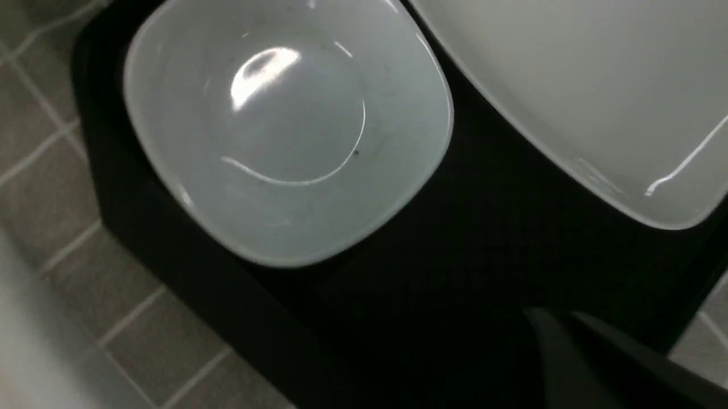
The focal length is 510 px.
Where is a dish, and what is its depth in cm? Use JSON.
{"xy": [284, 131], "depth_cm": 24.0}
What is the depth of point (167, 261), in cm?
20.8
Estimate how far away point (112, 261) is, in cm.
22.6
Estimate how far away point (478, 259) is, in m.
0.26
